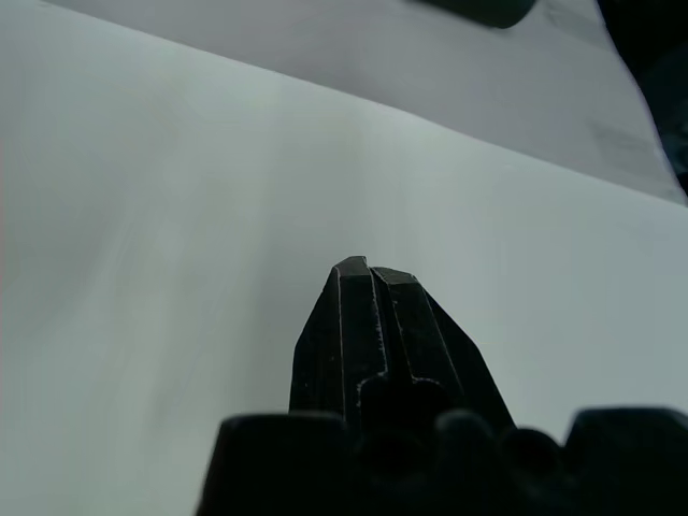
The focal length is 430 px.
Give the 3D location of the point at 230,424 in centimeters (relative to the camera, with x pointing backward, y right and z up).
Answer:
(-6.1, -1.6, -2.4)

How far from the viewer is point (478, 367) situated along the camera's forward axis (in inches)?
2.64

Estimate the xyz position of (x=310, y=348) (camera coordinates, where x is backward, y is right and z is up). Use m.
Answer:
(-0.069, -0.005, -0.015)

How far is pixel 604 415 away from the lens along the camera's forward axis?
0.063 metres

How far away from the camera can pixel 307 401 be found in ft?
0.201

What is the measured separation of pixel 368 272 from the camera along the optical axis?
83 mm

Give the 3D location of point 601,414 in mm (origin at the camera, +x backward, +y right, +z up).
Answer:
(-63, 39, -24)

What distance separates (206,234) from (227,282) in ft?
0.068

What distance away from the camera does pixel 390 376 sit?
62mm

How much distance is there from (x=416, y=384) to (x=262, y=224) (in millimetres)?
118

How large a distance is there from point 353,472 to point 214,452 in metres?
0.019

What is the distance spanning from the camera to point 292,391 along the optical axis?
0.065 m

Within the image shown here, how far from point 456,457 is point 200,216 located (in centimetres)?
13.0

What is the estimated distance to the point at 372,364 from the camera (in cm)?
6.2

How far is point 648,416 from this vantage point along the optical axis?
6.1 centimetres

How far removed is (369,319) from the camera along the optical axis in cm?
7.0
